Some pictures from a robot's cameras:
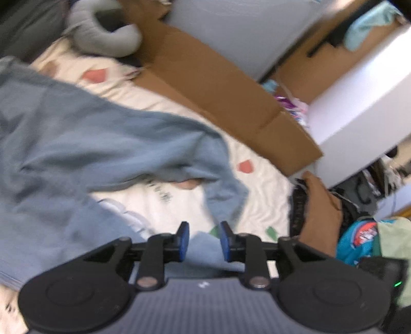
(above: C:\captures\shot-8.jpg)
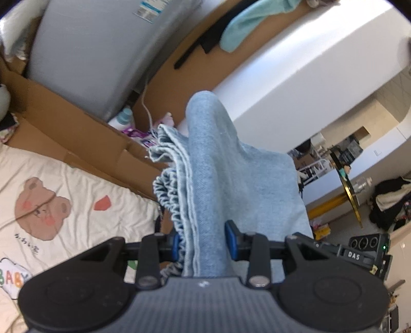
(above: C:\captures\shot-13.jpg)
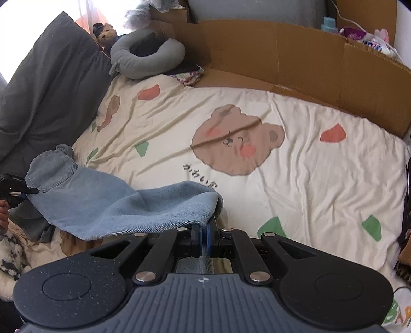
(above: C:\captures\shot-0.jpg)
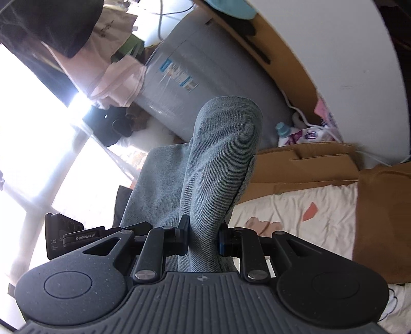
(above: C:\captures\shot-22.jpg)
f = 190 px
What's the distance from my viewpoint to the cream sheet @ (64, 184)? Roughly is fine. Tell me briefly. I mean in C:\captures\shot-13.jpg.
The camera is 53 cm from the cream sheet @ (64, 184).
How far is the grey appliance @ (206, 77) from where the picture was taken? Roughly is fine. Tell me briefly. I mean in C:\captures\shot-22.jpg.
Roughly 63 cm.
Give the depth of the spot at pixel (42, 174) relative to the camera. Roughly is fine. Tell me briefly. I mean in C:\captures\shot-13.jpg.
Close to 48 cm.
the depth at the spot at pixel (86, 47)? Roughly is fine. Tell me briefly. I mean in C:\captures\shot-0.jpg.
55 cm.
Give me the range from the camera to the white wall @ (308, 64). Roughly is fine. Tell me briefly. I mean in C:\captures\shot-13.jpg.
The white wall @ (308, 64) sits about 38 cm away.
